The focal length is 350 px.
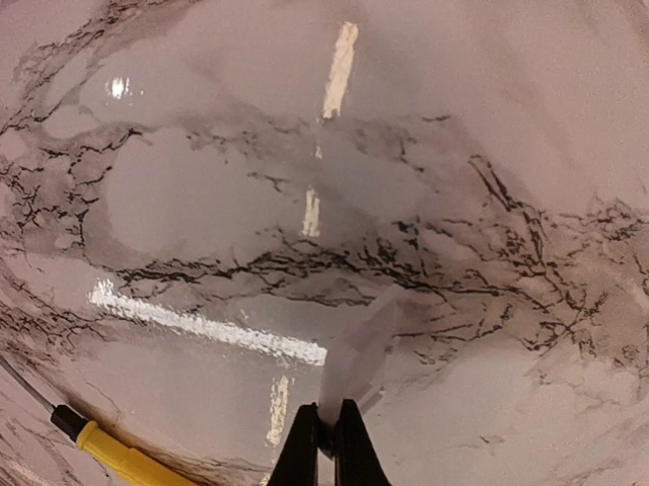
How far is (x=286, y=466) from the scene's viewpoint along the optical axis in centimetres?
6.3

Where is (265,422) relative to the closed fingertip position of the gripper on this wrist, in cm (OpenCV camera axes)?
(-2.3, 2.2, 3.2)

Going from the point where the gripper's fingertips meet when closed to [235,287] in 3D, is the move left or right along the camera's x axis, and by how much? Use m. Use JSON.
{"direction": "left", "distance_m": 0.029}

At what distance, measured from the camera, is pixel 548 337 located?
0.106 metres

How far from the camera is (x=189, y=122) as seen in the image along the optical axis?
0.098 m

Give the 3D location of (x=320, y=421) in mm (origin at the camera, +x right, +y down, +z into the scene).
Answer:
(1, 47, 82)

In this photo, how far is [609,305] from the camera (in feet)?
0.328

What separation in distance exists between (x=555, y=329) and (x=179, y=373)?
0.470ft

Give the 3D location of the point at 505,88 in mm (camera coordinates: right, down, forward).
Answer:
(56, -45, 87)

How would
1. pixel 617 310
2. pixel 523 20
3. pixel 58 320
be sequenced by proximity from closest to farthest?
pixel 523 20 < pixel 617 310 < pixel 58 320

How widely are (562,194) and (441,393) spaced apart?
8.1 cm

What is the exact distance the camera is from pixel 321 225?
0.103 meters

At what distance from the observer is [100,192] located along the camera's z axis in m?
0.107

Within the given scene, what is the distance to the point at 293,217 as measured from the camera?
0.339ft

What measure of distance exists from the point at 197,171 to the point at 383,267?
2.54 inches

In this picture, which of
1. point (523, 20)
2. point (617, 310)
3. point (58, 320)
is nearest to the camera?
point (523, 20)

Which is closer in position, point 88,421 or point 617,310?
point 617,310

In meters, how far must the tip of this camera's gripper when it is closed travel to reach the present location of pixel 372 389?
0.028

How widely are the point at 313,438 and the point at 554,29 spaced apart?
13.6cm

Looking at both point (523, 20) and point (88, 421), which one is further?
point (88, 421)

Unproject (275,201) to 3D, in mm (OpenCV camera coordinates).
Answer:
(-12, -11, 103)

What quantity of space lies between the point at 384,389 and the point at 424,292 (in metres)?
0.040

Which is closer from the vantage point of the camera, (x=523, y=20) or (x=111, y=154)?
(x=523, y=20)

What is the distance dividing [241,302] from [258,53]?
0.078 m

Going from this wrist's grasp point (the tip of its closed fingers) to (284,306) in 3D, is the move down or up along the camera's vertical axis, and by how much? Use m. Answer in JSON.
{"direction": "up", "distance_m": 0.030}

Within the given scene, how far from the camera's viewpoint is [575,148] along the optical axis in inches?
3.48

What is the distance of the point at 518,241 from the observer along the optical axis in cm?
9.8
